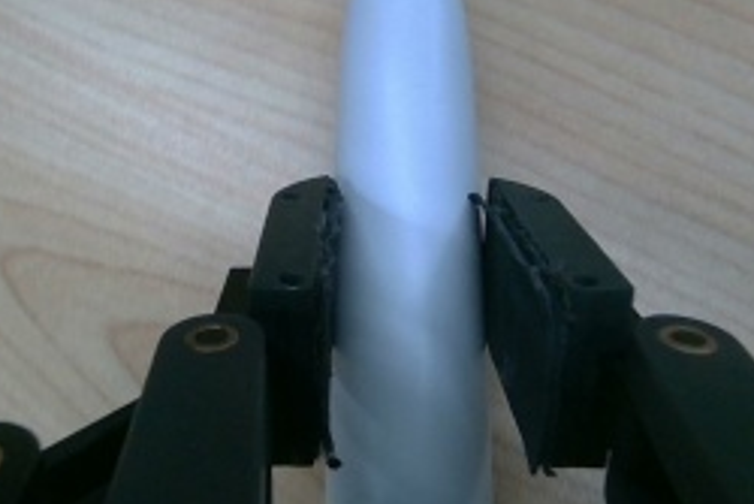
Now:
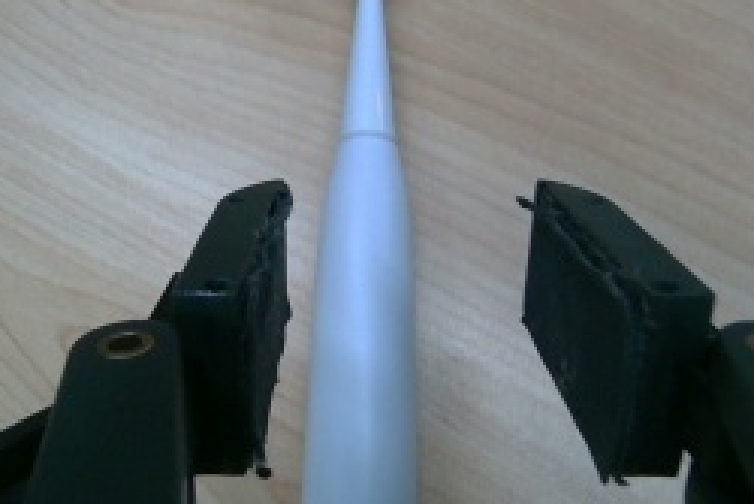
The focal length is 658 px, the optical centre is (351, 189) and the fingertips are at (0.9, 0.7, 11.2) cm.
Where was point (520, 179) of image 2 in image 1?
[592, 35]
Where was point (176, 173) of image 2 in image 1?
[140, 46]
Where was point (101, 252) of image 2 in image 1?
[46, 150]
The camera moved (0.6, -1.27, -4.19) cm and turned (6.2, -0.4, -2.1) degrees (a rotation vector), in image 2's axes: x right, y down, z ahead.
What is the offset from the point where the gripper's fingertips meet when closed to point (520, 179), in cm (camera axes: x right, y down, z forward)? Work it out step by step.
Same point in image 1: (592, 35)
Lens distortion: small
Without the rotation = (592, 35) rotated by (-6.2, 0.4, 2.1) degrees = (597, 117)
Disparity in x = 597 − 520 = 77 px
Pixels from centre = 597 − 351 = 246 px
Depth = (focal length × move right − pixels from centre × move ahead) ÷ disparity = (658 × 0.6 − 246 × (-4.19)) ÷ 77 = (394.8 − (-1030.74)) ÷ 77 = 1425.54 ÷ 77 = 18.5 cm
Right of the camera = (x − centre x) × depth ÷ focal length = (520 − 351) × 18.5 ÷ 658 = 4.8 cm
Down from the camera = (y − centre y) × depth ÷ focal length = (179 − 189) × 18.5 ÷ 658 = -0.3 cm
Offset = (right, down, depth) − fingertips = (4.8, -0.3, 18.5) − (0.9, 0.7, 11.2) = (3.9, -1.0, 7.3) cm
Between the fingers? no
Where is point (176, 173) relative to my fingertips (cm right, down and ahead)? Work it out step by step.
Same point in image 1: (140, 46)
Lens distortion: small
Without the rotation = (140, 46) rotated by (-6.2, 0.4, 2.1) degrees = (153, 112)
Disparity in y = 112 − 173 = -61 px
Pixels from centre = 112 − 189 = -77 px
Depth = (focal length × move down − pixels from centre × move ahead) ÷ disparity = (658 × (-1.27) − (-77) × (-4.19)) ÷ (-61) = (-835.66 − 322.63) ÷ (-61) = -1158.29 ÷ (-61) = 19.0 cm
Right of the camera = (x − centre x) × depth ÷ focal length = (176 − 351) × 19.0 ÷ 658 = -5.1 cm
Down from the camera = (y − centre y) × depth ÷ focal length = (173 − 189) × 19.0 ÷ 658 = -0.5 cm
Offset = (right, down, depth) − fingertips = (-5.1, -0.5, 19.0) − (0.9, 0.7, 11.2) = (-6.0, -1.2, 7.8) cm
Between the fingers? no
